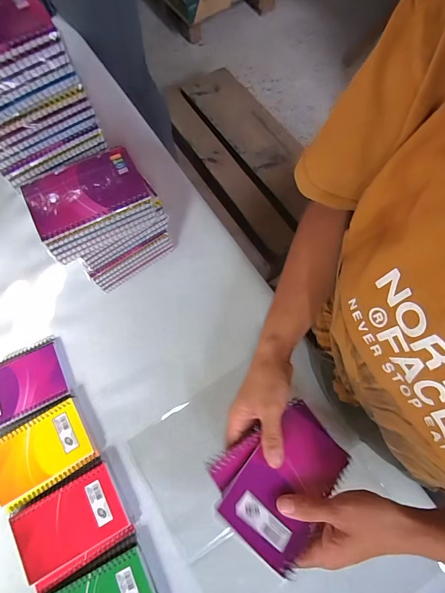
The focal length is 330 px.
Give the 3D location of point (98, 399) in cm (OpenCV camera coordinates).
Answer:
(-17.6, 14.7, 45.3)

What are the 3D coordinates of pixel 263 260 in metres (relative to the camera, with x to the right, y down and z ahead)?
(0.155, -0.131, 1.239)

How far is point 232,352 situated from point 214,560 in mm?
259

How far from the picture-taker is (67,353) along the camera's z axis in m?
0.486

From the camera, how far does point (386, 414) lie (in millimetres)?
279

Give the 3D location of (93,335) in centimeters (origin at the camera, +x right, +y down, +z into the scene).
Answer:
(-19.8, 6.1, 49.8)

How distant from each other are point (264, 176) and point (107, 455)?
1.233m

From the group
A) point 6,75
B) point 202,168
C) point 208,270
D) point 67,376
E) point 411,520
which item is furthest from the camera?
point 202,168

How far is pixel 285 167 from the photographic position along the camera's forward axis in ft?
4.514

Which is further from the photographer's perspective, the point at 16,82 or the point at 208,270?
the point at 208,270

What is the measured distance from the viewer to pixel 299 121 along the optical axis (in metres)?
1.796

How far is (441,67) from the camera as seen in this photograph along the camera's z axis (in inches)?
6.94

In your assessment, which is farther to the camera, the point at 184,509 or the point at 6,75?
the point at 184,509

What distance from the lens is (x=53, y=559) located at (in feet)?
1.200

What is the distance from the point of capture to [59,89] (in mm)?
356

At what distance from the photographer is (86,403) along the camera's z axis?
1.475 ft

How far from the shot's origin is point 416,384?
0.237 meters

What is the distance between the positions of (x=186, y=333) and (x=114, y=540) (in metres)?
0.279

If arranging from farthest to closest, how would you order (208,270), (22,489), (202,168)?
(202,168)
(208,270)
(22,489)

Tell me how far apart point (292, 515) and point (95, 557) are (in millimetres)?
261

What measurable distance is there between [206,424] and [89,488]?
16.7cm

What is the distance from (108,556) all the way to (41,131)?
50.8cm

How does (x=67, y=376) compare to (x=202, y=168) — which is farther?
(x=202, y=168)
